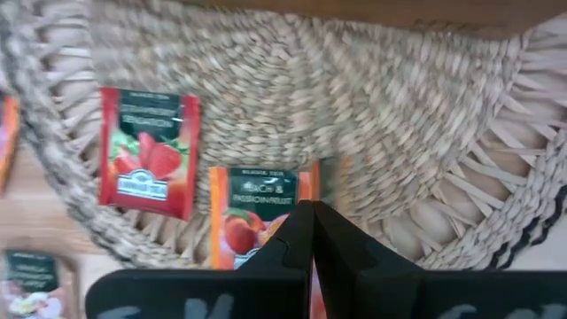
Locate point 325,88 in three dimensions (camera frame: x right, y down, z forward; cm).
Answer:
(2.3, -4.1, 16.2)

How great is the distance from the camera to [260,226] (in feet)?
0.555

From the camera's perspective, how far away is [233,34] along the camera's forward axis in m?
0.165

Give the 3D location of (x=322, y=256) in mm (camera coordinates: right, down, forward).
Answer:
(11, 28, 85)

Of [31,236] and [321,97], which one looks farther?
[31,236]

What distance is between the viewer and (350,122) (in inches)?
6.43

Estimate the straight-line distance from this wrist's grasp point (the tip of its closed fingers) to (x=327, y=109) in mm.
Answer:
74

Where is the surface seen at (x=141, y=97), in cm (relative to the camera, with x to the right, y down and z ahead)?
(-8.5, -3.8, 17.0)

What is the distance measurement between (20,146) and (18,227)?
0.197ft

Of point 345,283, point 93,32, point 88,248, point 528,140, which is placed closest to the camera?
point 345,283

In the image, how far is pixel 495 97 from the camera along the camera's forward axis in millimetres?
151

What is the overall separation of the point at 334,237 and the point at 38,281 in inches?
9.62

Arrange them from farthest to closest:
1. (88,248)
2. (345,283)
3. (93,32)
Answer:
(88,248), (93,32), (345,283)

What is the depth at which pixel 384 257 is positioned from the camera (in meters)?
0.064

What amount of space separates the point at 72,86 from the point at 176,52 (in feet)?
0.247

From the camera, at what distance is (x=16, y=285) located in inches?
8.35

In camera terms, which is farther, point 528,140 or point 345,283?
point 528,140

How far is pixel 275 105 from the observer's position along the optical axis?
0.167 m

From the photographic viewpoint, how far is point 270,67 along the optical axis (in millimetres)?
165

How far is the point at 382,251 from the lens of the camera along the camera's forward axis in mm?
67

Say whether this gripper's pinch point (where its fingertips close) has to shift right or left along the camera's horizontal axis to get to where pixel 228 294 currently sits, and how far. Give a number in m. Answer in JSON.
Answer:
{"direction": "left", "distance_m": 0.018}

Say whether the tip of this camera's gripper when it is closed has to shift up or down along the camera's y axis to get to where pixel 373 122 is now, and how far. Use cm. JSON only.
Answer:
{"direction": "up", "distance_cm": 4.0}

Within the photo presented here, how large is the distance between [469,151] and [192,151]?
0.157 m

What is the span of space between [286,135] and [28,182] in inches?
7.39

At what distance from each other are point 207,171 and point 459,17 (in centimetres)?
15.6

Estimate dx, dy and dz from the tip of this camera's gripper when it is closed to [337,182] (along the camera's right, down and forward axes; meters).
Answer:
(0.021, -0.006, 0.059)
